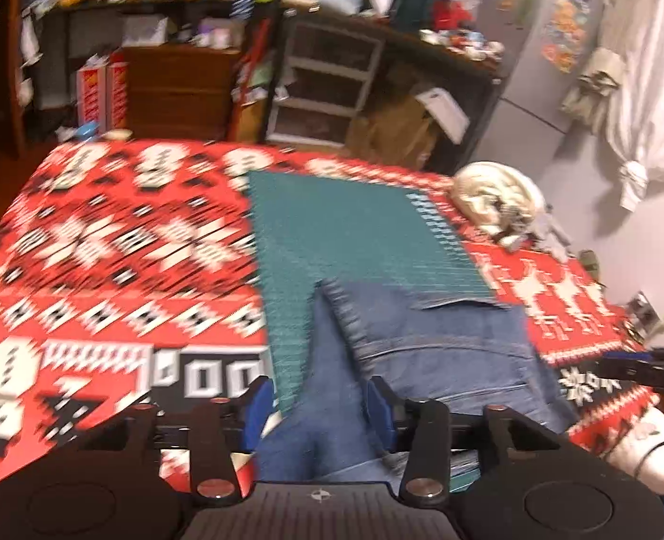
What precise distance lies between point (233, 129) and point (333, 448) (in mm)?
1417

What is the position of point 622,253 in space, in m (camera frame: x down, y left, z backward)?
(-0.117, -1.336, -1.225)

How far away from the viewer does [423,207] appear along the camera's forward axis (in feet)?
1.784

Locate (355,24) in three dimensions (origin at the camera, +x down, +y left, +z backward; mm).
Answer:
(-920, -96, -1090)

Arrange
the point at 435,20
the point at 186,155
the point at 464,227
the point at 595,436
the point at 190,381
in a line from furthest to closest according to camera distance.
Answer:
the point at 435,20 → the point at 464,227 → the point at 186,155 → the point at 595,436 → the point at 190,381

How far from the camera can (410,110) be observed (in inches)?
56.76

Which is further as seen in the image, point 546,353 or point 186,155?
point 186,155

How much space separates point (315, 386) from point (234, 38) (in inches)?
57.15

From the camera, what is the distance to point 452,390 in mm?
265

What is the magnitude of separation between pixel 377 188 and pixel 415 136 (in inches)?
42.29

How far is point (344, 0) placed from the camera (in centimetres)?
101.9

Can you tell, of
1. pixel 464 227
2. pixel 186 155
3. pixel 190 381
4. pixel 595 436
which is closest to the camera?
pixel 190 381

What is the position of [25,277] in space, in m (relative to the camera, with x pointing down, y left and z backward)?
(-0.001, 0.301, -0.253)

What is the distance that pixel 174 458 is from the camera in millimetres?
198

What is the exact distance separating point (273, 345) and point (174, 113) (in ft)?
4.695

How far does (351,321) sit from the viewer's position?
11.45 inches

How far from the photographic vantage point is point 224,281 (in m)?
0.327

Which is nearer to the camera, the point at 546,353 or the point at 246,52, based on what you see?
the point at 546,353

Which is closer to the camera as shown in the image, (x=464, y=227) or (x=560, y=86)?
(x=464, y=227)

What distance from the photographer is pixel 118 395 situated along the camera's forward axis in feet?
0.708

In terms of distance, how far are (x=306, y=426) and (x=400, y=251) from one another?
26.6 cm

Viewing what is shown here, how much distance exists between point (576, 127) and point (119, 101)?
2221mm

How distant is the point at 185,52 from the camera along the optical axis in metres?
1.148
